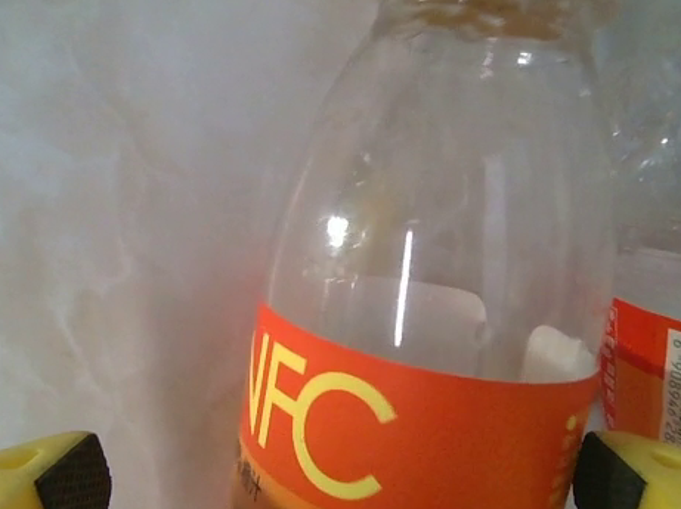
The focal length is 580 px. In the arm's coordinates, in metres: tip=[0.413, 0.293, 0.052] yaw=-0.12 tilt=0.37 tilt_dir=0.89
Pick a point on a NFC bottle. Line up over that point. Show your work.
NFC bottle: at (429, 251)
Spot straight below the gripper: (344, 461)
Error right in the image ≈ 0.009 m
Error up in the image ≈ 0.035 m
Image right, in the arm's axes = (cos(yaw), sin(yaw)) = (cos(-0.12), sin(-0.12)) = (0.993, -0.120)
Image up, in the arm's axes = (-sin(yaw), cos(yaw)) = (0.120, 0.993)
Move = error right · image right + error up · image up = 0.009 · (0.993, -0.120) + 0.035 · (0.120, 0.993) = (0.013, 0.034) m
Target = tip + move = (0.413, 0.293) + (0.013, 0.034) = (0.426, 0.327) m
Distance to move = √(0.013² + 0.034²) = 0.036 m
Already lined up (within 0.02 m)? 0.036 ≥ 0.02, so no
